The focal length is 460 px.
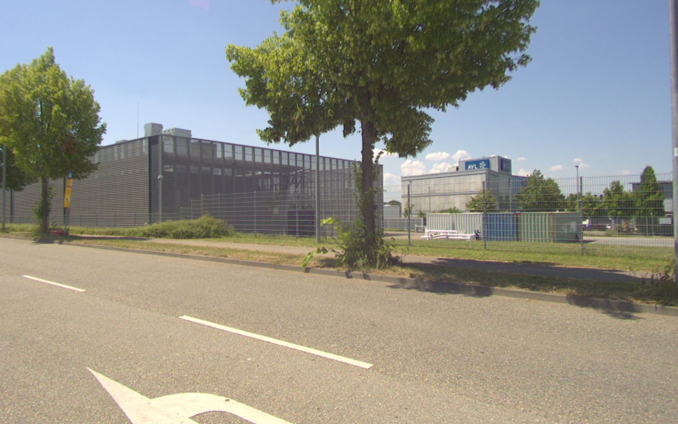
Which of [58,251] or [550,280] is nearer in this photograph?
[550,280]

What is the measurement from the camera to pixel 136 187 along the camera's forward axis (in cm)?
3668

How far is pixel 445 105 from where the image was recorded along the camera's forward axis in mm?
9536

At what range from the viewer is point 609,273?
31.3 feet

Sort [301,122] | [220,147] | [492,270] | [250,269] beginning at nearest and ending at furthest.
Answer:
[492,270], [250,269], [301,122], [220,147]

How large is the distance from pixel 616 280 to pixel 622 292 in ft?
4.84

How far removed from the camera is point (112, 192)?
3930 centimetres

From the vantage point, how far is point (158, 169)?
34713mm

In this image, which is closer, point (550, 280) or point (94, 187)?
point (550, 280)

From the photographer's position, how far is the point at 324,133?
10.8m

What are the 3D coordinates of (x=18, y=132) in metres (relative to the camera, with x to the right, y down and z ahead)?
(-14.10, -3.41, 18.77)

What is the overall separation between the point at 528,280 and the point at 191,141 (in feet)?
110

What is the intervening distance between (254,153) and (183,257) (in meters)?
31.7

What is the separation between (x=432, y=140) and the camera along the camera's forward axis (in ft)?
36.8

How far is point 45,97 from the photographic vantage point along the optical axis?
18582 millimetres

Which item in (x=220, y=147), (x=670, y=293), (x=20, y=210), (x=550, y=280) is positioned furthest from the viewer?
(x=20, y=210)

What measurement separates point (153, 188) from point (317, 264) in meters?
29.3

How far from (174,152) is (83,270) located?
88.9 feet

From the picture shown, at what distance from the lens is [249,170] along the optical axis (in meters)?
42.3

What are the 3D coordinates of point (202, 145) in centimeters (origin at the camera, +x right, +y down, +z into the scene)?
(-1167, -550, 3804)

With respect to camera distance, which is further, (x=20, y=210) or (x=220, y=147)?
(x=20, y=210)

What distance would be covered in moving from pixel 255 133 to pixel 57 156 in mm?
13741

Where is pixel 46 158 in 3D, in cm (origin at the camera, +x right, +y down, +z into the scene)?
(-1328, -237, 1954)
